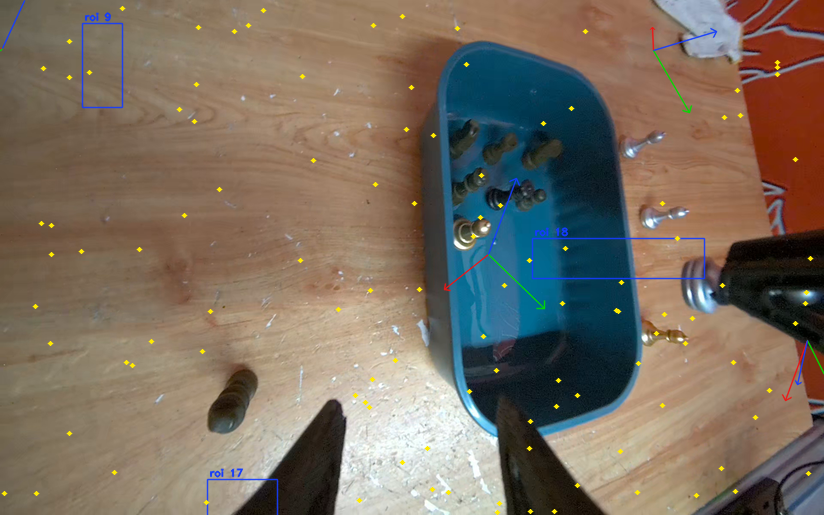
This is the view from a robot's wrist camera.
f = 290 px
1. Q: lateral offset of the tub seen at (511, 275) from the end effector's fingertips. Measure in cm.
Right by 8.6 centimetres
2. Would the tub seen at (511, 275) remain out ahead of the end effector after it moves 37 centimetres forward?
No
